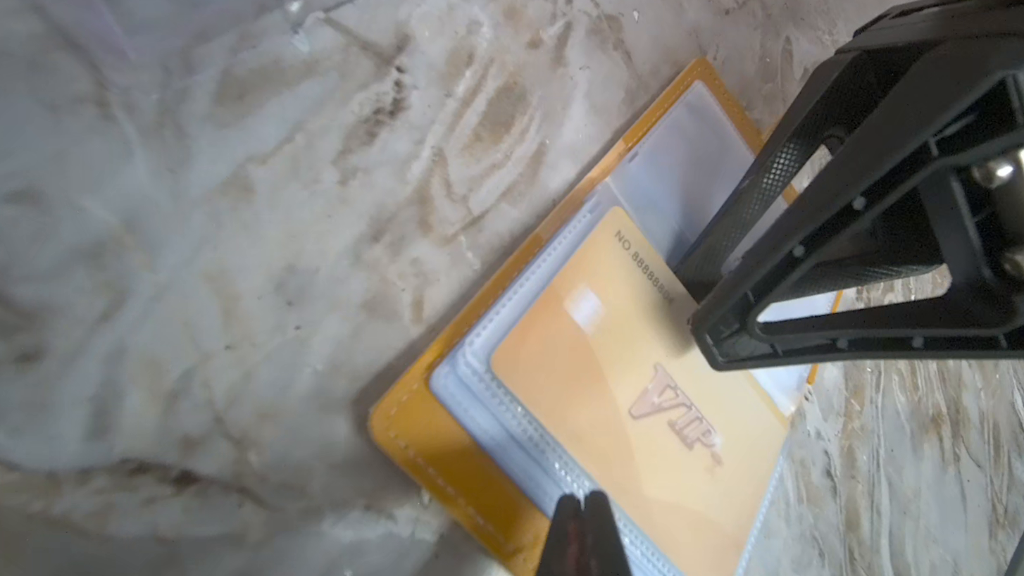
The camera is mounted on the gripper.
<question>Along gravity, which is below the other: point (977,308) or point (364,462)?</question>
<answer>Point (364,462)</answer>
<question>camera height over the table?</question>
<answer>About 11.0 centimetres</answer>
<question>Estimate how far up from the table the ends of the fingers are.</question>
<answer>About 2.2 centimetres</answer>
